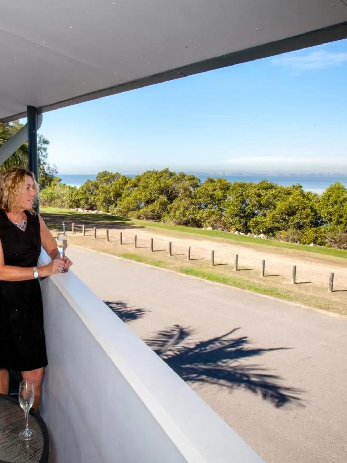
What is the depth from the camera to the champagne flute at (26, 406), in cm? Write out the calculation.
Edge pixels: (26, 380), (26, 440)
Physical size across the view ≈ 26.9 cm
Size in pixels = 440 - 380 = 60 px
Focal length ≈ 400 px
Depth = focal length * physical size / size in pixels = 400 * 26.9 / 60 = 179.3 cm
